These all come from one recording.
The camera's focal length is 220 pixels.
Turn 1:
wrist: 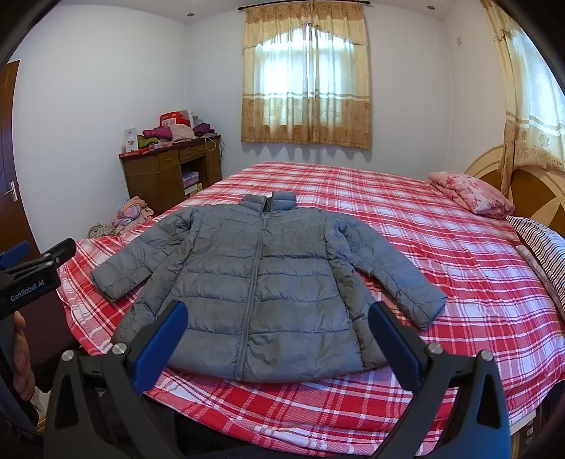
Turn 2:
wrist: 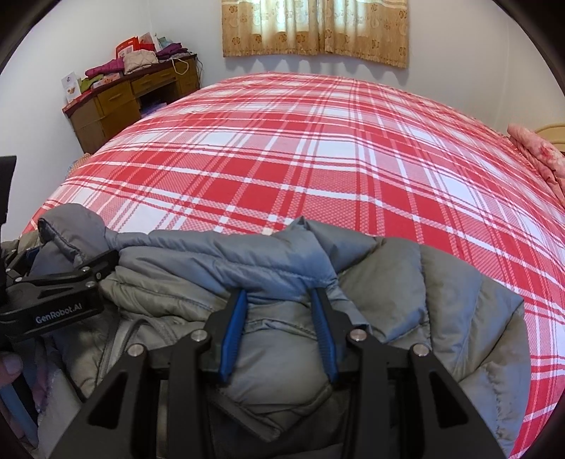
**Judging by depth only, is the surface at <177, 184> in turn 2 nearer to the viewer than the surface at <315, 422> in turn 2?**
No

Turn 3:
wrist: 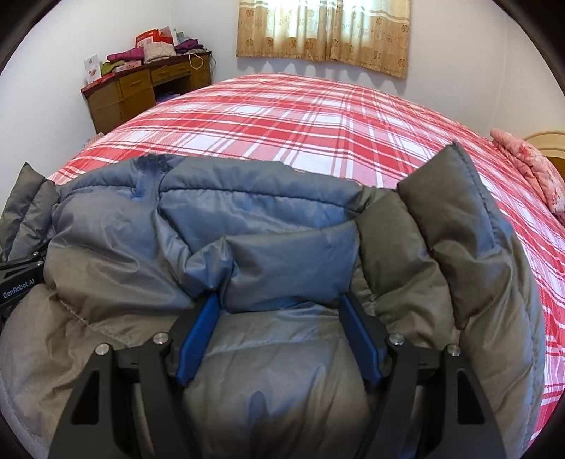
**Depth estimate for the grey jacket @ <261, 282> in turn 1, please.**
Its depth is about 0.418 meters.

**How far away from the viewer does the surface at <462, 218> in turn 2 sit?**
0.156 meters.

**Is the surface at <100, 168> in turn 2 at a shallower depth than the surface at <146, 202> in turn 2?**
No

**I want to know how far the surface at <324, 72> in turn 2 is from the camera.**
Estimated at 1.307 meters.

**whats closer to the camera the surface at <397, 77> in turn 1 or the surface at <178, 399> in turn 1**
The surface at <178, 399> in turn 1 is the nearer one.

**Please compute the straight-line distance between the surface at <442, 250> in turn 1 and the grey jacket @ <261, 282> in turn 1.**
Around 0.549 meters, point to point.

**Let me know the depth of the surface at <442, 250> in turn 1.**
0.523 meters, roughly.

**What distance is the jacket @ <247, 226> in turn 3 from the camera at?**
Roughly 0.110 meters from the viewpoint.

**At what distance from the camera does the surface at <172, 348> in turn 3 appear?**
Roughly 0.066 meters from the viewpoint.

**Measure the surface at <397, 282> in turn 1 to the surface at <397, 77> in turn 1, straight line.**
Estimated: 2.306 meters.

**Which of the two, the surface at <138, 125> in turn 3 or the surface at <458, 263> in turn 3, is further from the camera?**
The more distant is the surface at <138, 125> in turn 3.

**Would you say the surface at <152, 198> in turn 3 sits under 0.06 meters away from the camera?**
No

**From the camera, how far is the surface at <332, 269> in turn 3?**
Looks like 0.110 meters.

